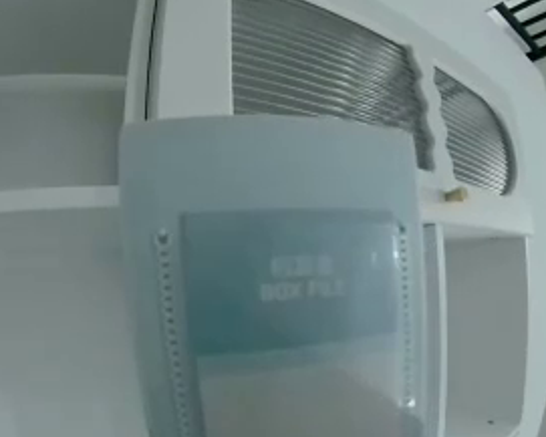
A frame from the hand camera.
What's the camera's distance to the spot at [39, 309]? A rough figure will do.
0.32 m
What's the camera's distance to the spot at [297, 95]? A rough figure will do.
0.28 m
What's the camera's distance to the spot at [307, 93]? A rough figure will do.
0.29 m
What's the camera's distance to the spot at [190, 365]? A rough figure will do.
0.05 m
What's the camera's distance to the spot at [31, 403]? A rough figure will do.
0.29 m
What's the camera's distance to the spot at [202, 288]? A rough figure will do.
0.05 m
